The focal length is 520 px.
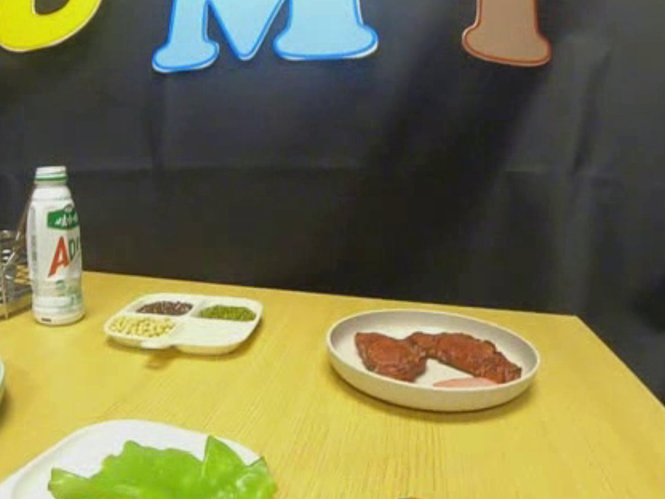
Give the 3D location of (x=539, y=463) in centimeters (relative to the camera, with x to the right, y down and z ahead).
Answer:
(13.3, 14.6, 28.2)

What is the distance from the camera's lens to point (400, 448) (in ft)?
0.993

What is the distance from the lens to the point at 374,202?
0.715m

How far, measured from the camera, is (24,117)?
2.605 feet

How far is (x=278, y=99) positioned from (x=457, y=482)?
61.0 centimetres

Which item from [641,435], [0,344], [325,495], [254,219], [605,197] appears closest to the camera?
[325,495]

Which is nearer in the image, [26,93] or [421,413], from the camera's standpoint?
[421,413]

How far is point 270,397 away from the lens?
371 mm

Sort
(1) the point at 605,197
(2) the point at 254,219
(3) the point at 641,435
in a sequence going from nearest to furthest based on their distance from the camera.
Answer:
(3) the point at 641,435
(1) the point at 605,197
(2) the point at 254,219

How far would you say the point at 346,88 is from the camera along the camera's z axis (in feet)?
2.250

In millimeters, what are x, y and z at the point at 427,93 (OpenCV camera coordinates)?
(130, -239, 664)

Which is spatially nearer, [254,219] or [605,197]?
[605,197]

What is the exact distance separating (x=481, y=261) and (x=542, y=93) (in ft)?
0.913

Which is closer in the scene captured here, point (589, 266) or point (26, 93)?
point (589, 266)

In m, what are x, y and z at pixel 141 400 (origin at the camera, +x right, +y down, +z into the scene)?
(-0.140, 0.127, 0.353)

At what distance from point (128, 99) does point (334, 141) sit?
0.341 metres

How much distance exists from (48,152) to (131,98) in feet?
0.630

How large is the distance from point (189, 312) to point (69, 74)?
572 mm

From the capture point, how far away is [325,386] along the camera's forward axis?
393 mm

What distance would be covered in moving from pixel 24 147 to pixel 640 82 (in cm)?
98.6

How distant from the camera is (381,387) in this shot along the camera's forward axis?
1.188ft

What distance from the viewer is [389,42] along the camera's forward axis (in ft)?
2.144

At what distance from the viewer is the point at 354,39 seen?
0.663 metres
